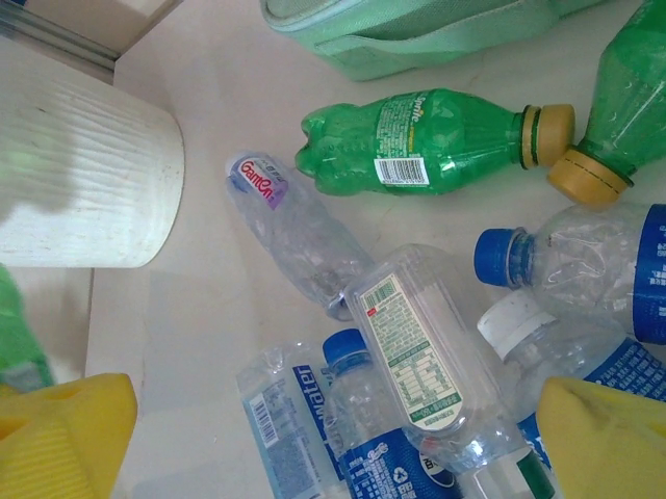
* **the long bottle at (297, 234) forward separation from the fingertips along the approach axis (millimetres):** 186
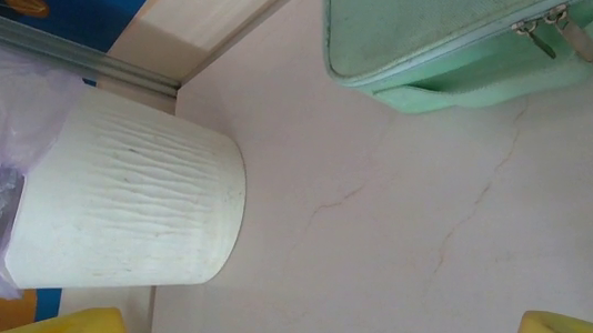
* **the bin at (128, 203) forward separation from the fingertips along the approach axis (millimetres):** 324
